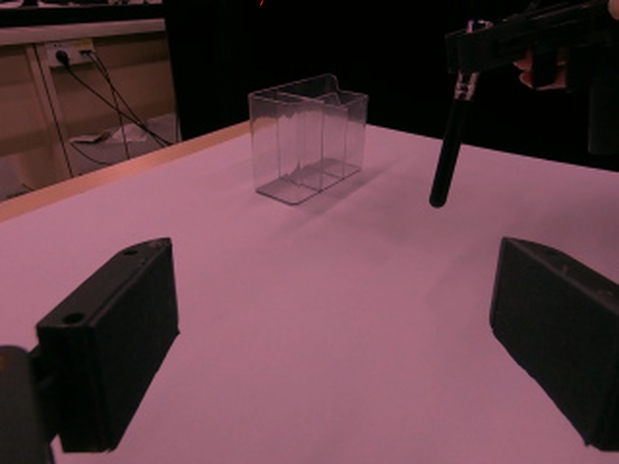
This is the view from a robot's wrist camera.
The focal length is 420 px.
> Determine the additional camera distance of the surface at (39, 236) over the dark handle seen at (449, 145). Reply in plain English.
By about 78 mm.
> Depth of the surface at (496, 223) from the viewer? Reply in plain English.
Around 400 mm.
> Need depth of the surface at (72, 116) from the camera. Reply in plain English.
Its depth is about 1546 mm.
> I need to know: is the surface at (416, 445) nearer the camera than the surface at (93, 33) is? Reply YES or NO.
YES
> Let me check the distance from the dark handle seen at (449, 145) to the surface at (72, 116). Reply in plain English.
Looks like 1646 mm.
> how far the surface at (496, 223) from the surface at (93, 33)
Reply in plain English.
My estimate is 1579 mm.
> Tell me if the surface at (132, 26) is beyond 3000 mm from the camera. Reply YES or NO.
NO
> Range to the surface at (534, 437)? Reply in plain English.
The surface at (534, 437) sits about 211 mm away.
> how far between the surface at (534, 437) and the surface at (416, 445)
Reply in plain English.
approx 61 mm
